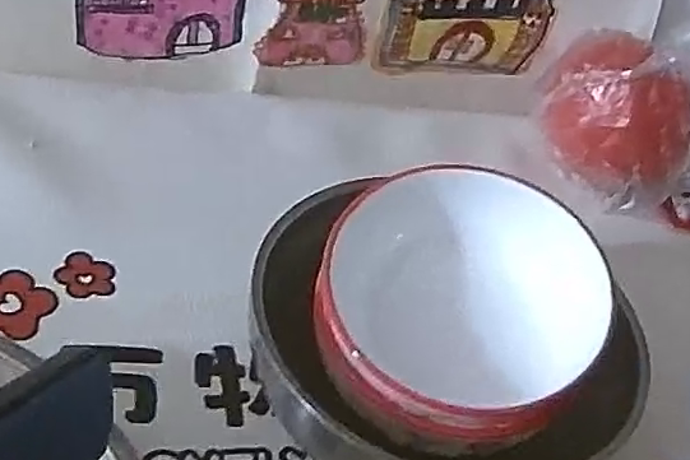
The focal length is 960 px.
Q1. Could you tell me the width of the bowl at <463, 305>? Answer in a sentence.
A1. I'd estimate 8.6 cm.

